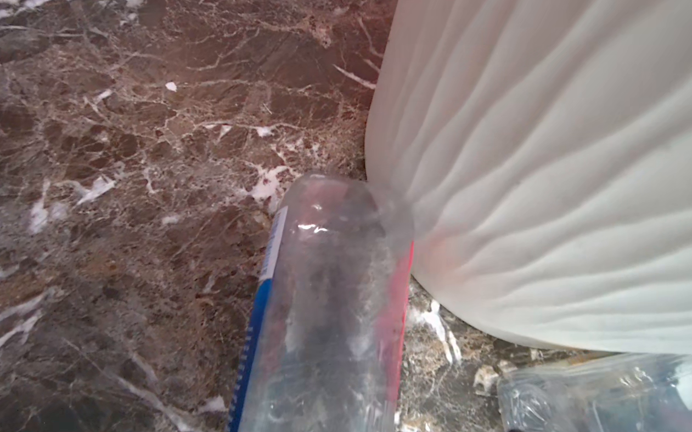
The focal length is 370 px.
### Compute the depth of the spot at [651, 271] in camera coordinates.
9.5 cm.

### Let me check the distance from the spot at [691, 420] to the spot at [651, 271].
11.5 cm.

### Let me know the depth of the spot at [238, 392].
13.2 cm.

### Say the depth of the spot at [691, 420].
15.5 cm.

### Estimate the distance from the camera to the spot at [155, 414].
16.9 cm.

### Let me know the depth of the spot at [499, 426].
19.4 cm.

